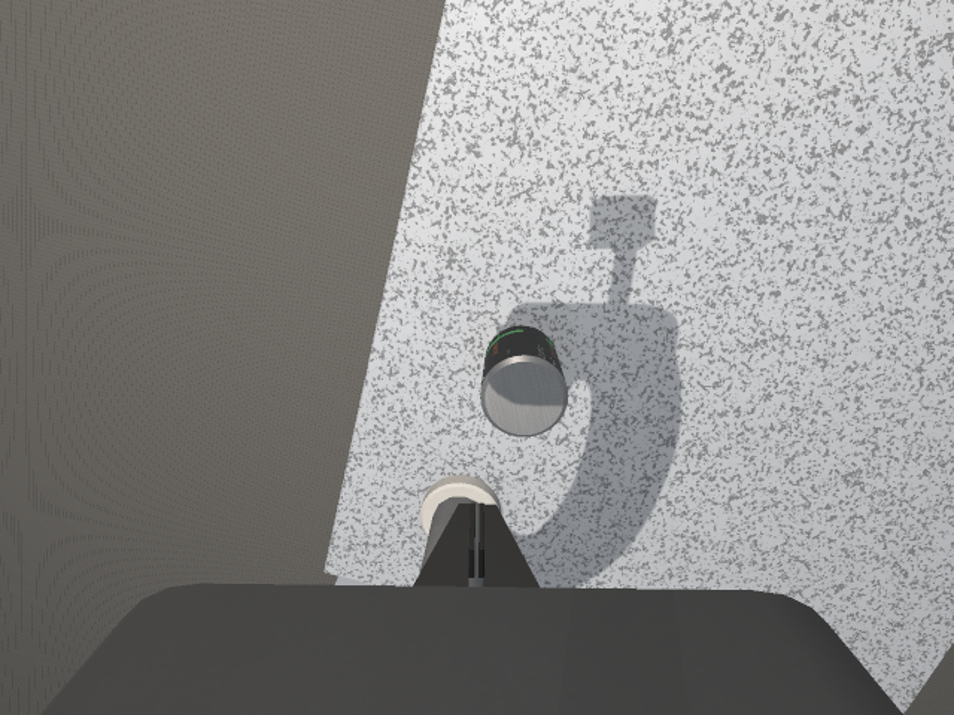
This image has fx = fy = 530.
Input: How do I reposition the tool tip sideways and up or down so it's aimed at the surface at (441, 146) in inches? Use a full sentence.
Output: In the wrist camera view, aligning the jaws with the surface at (441, 146) takes a move of 1.4 inches to the left and 5.4 inches up.
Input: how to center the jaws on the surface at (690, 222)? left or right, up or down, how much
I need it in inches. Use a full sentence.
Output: In the plane perpendicular to the gripper's axis, the tool must move to align with the surface at (690, 222) by 7.8 inches to the right and 2.7 inches up.
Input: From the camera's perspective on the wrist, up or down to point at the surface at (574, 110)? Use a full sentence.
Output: In the gripper's camera frame, the direction toward the surface at (574, 110) is up.
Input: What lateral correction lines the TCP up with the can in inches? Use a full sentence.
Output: For the fingers to line up with the can, the hand should shift 1.4 inches to the right.
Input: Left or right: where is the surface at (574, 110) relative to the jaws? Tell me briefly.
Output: The surface at (574, 110) is positioned to the gripper's right.
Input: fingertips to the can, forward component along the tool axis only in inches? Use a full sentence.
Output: Measured along the approach axis, the fingertips are short of the can by 11.2 inches.
